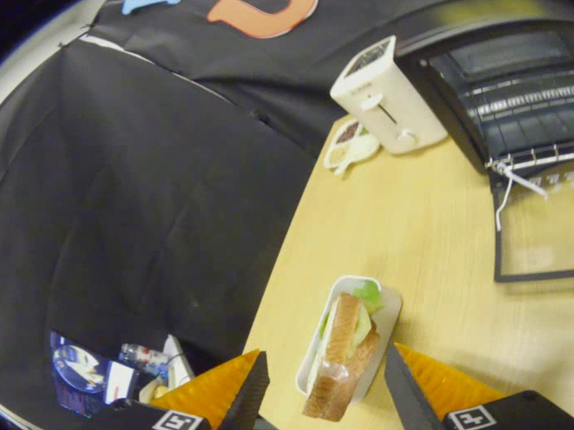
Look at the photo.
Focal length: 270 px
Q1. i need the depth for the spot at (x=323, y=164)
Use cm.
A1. ~66.0 cm

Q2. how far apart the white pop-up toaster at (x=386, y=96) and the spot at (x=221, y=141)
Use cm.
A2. ~61.0 cm

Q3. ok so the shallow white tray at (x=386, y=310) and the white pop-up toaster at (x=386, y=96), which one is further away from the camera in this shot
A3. the white pop-up toaster

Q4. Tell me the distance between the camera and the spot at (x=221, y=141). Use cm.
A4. ~82.8 cm

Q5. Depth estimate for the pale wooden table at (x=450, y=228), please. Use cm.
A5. ~27.4 cm

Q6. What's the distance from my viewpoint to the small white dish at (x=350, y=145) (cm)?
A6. ~53.6 cm

